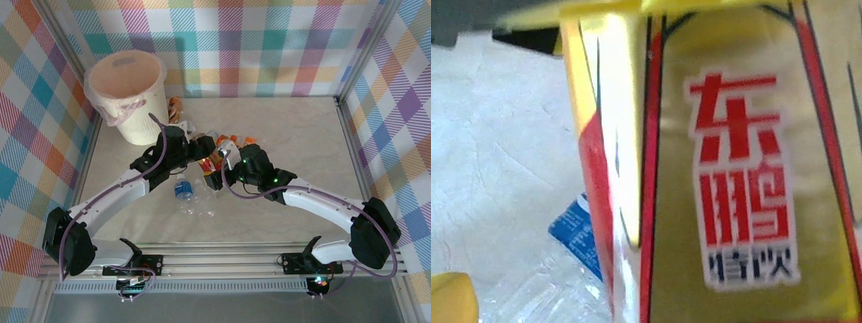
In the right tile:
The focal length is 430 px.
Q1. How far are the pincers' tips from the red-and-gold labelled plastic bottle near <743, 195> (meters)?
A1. 0.036 meters

